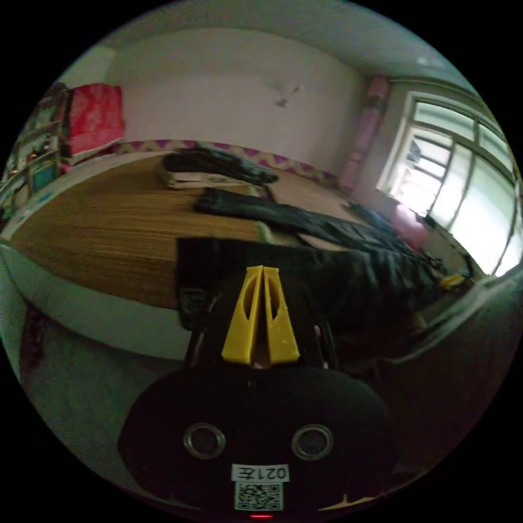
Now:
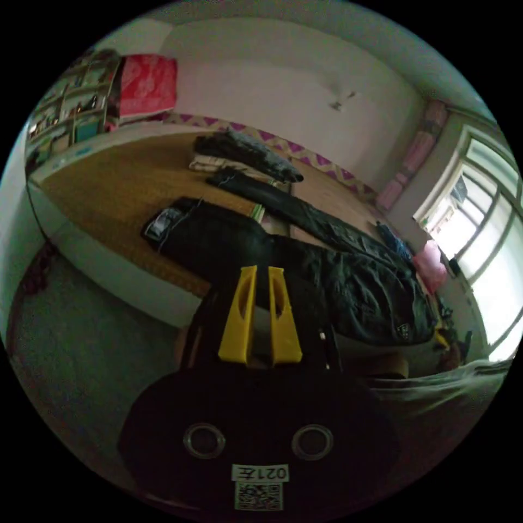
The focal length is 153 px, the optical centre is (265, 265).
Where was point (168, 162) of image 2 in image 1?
[142, 187]
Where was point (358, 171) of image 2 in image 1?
[315, 161]
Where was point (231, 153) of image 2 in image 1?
[206, 165]
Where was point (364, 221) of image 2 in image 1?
[338, 205]
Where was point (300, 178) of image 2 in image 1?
[275, 178]
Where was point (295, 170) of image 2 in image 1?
[269, 172]
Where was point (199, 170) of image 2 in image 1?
[180, 188]
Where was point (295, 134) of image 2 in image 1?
[248, 139]
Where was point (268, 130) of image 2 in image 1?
[221, 141]
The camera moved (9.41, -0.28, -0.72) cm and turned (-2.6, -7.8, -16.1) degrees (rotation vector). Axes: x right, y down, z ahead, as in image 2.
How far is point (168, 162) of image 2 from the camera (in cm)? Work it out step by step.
Match in image 1: (142, 187)
Lens distortion: too large to triangulate
Depth ~ 46.9 cm
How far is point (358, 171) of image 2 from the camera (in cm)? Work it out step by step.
Match in image 1: (315, 161)
Lens distortion: too large to triangulate
Depth ~ 192.2 cm
